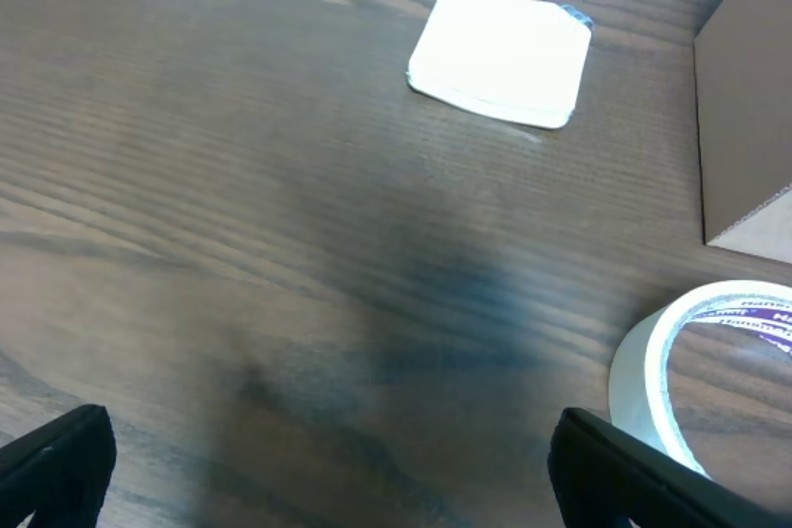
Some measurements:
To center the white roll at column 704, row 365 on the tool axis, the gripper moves 14 cm right and 4 cm down.
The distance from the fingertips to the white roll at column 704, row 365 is 17 cm.
